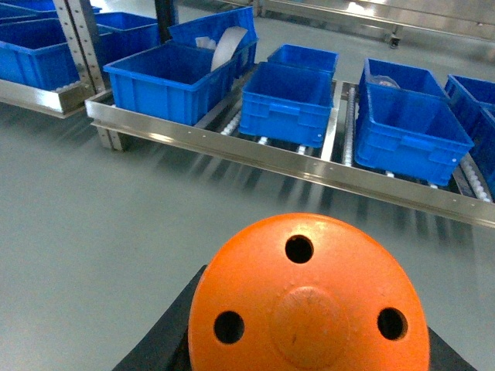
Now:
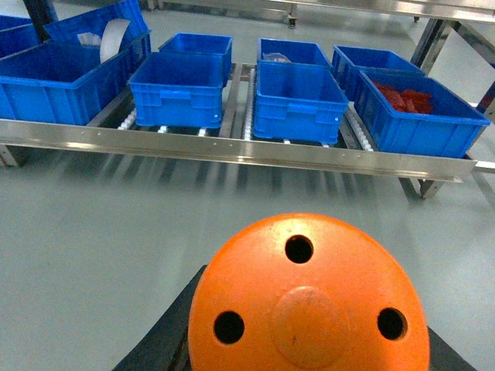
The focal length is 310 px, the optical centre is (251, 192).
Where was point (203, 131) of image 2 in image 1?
[302, 148]
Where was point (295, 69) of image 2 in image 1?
[408, 97]
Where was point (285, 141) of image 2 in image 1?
[388, 174]
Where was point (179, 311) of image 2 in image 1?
on the gripper
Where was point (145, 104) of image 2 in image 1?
[252, 114]
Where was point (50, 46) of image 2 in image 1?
[170, 46]
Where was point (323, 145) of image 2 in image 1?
[430, 185]
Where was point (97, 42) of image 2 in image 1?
[211, 47]
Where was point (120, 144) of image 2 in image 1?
[220, 148]
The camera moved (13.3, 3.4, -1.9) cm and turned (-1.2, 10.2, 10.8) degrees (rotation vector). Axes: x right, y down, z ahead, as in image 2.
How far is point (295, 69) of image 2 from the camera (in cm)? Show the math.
In image 1: (408, 97)
Lens distortion: small
Corrected for the turn = (408, 97) rotated by (1.2, -10.2, -10.8) degrees = (326, 75)
Disparity in x = 326 - 295 = 31 px
Pixels from centre = 326 - 251 = 75 px
Depth = (focal length × move right - pixels from centre × move ahead) / disparity = (310 × 13.3 - 75 × (-1.9)) / 31 = (4123 - (-142.5)) / 31 = 4265.5 / 31 = 137.6 cm
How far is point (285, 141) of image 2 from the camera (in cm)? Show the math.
In image 1: (388, 174)
Lens distortion: small
Corrected for the turn = (388, 174) rotated by (1.2, -10.2, -10.8) degrees = (321, 150)
Disparity in x = 321 - 285 = 36 px
Pixels from centre = 321 - 251 = 70 px
Depth = (focal length × move right - pixels from centre × move ahead) / disparity = (310 × 13.3 - 70 × (-1.9)) / 36 = (4123 - (-133)) / 36 = 4256 / 36 = 118.2 cm
